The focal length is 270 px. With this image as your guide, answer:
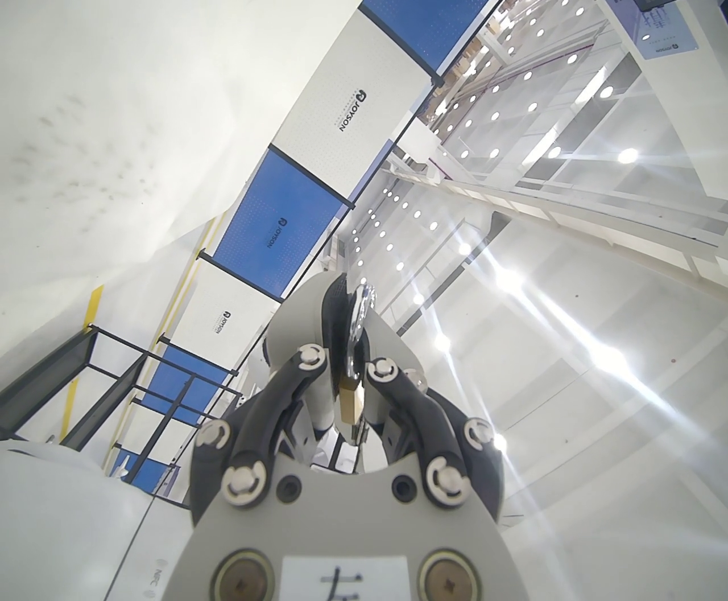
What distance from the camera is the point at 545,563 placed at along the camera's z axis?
17.479ft

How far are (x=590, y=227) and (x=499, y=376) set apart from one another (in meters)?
4.162

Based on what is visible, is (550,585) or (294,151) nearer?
(294,151)

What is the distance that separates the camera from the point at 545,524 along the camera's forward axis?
18.391 ft

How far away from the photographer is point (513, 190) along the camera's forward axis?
778.1cm

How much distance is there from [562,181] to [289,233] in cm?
764.1

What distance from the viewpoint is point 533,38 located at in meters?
8.873

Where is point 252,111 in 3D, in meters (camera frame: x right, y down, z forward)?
(-0.131, -0.243, 0.339)

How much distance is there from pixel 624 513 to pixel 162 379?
857.7cm

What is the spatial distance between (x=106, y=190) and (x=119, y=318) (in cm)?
266.9

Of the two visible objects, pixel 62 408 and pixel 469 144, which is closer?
pixel 62 408

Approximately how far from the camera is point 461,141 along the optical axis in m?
9.725

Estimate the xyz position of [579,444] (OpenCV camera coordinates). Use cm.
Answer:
(491.4, 313.8, 563.3)

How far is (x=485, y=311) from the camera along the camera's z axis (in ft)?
26.292

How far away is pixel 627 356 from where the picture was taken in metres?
5.309

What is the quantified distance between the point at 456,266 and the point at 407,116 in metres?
6.984

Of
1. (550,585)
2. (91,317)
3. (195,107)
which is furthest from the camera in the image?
(550,585)

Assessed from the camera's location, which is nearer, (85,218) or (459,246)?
(85,218)

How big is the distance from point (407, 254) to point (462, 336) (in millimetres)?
3645

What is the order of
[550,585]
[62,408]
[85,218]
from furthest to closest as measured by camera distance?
[550,585], [62,408], [85,218]

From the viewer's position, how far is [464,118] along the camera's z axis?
10088 millimetres

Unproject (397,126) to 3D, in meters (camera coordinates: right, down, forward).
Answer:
(0.422, -1.702, 2.607)

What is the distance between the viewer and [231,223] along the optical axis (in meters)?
3.019
